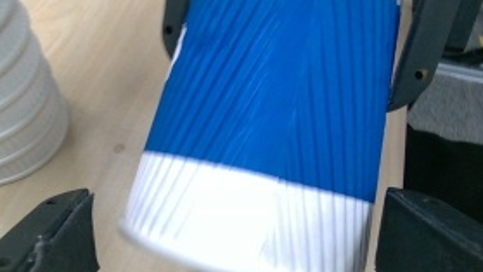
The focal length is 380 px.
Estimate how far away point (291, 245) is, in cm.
8.4
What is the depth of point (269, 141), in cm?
8.8
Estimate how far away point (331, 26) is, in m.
0.088
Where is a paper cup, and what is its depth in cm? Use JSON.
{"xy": [257, 182], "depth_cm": 8.6}
